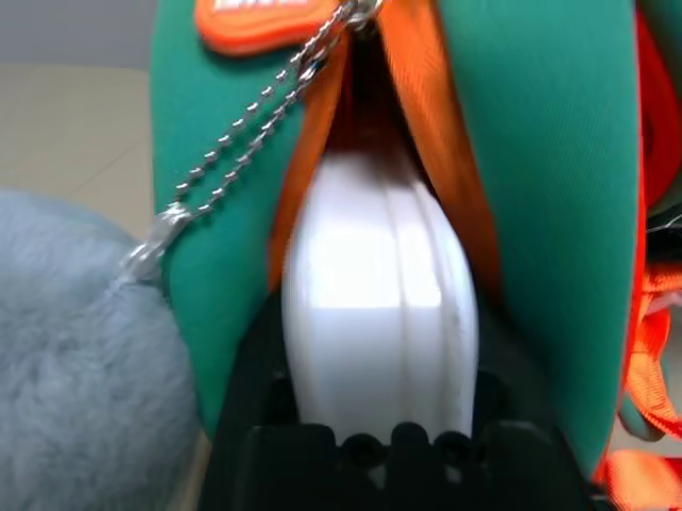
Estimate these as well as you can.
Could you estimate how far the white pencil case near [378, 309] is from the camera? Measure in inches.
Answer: 2.9
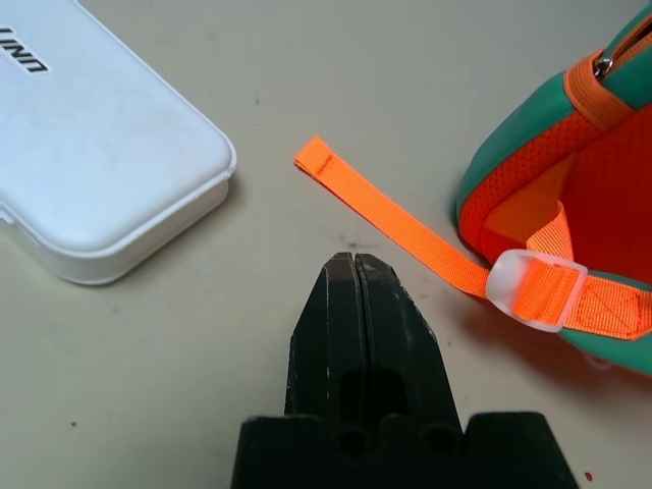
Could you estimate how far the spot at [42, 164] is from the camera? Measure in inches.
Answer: 5.6
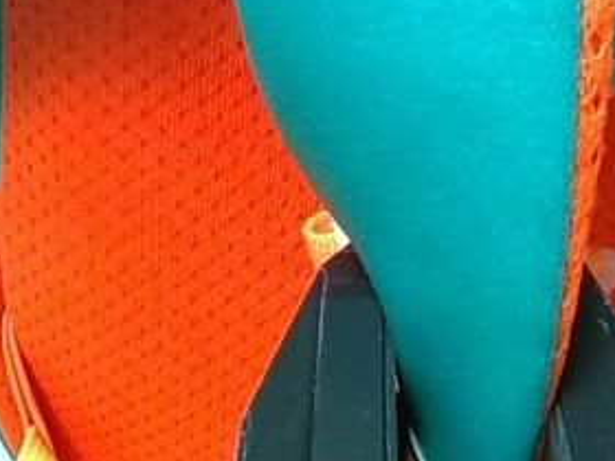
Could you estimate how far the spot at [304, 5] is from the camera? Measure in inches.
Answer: 3.1
